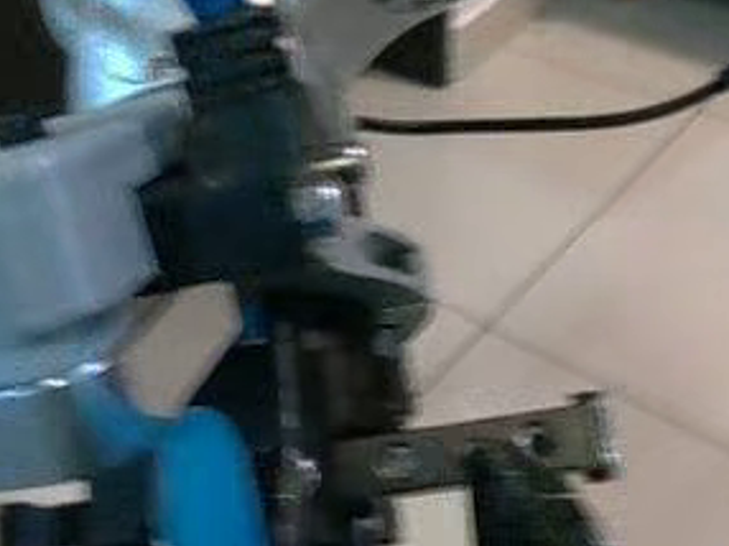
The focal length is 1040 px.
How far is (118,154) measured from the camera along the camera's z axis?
0.382 feet

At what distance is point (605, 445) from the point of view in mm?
124

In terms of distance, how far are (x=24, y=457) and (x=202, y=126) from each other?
0.05 meters

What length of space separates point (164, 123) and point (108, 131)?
1.6 centimetres

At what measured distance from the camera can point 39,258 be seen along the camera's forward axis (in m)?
0.10

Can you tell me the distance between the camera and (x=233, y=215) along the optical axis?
128mm

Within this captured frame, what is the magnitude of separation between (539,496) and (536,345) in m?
0.93

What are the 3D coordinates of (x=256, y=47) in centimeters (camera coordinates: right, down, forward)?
(-1.4, -2.9, 13.3)

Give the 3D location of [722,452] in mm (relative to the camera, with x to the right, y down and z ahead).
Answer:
(310, 157, 919)

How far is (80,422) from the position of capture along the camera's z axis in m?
0.10

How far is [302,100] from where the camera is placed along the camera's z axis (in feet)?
0.45

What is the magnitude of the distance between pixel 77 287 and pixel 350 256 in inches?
1.80

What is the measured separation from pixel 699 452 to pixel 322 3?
803mm

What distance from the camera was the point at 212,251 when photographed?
0.13m

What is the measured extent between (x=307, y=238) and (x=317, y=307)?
0.055 ft

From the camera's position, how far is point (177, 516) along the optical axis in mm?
78

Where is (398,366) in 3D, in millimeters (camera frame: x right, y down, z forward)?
(5, 14, 160)

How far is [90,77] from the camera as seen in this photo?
18.7cm
